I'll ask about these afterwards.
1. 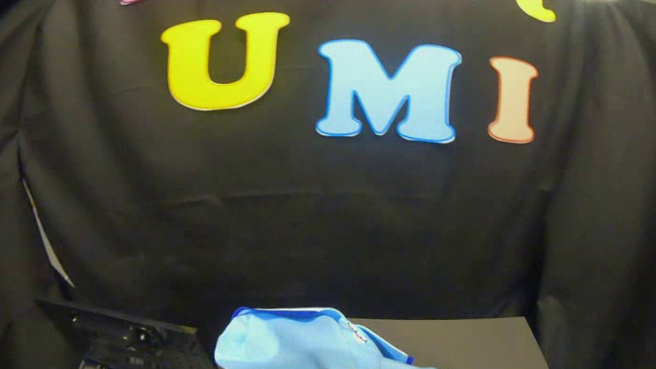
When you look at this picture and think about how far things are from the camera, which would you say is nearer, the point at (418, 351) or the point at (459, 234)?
The point at (418, 351).
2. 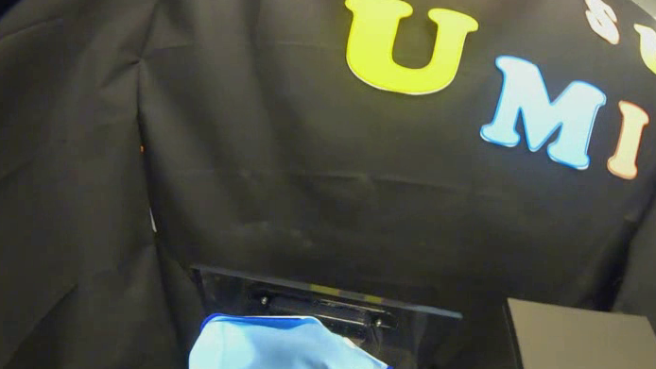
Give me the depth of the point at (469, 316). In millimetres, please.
955 mm.
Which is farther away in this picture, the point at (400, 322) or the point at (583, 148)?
The point at (583, 148).
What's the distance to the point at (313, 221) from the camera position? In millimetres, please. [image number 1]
854 mm.
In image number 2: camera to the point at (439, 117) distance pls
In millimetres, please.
770 mm.
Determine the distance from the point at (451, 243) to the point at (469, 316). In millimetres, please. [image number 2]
389 mm.
